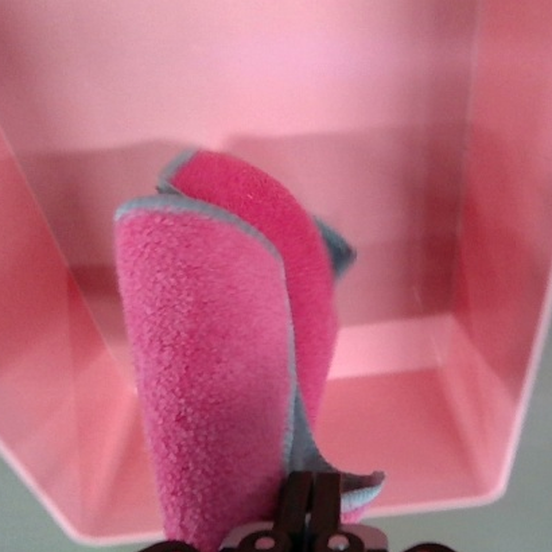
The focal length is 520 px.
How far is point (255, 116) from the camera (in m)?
0.246
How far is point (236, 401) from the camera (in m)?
0.168
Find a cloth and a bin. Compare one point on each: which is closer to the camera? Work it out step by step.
Cloth: at (214, 366), depth ~ 17.1 cm
Bin: at (551, 191), depth ~ 19.6 cm
Compare the depths: 17.1 < 19.6
Closer to the camera: cloth
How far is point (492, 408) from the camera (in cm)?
28.9
